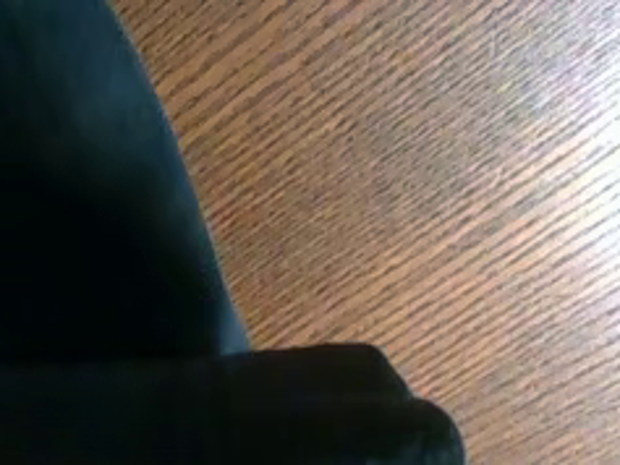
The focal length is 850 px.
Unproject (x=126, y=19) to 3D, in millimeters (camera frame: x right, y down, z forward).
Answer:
(-30, -35, 136)

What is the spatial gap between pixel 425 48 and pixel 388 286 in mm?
44

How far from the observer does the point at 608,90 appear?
0.151 m

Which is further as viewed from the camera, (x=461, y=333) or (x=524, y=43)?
(x=461, y=333)

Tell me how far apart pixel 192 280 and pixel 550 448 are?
0.273 ft

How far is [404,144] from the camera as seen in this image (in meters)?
0.151

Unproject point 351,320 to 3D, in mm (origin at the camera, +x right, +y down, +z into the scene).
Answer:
(7, 17, 162)

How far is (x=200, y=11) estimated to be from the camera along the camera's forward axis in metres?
0.138

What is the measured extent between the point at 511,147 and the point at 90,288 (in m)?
0.078

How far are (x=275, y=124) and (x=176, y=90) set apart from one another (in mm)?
18

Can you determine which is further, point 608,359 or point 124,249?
point 608,359

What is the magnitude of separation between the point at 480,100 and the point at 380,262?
3.3cm

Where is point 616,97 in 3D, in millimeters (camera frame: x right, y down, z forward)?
(51, -22, 152)

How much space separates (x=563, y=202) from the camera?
158mm

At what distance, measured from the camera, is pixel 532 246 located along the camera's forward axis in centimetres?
16.1

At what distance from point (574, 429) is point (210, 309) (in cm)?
7.9

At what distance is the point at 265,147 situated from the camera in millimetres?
148

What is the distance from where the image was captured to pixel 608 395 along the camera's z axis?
17.6 cm

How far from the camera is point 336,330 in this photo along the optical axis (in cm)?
16.3

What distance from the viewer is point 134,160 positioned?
0.470 ft
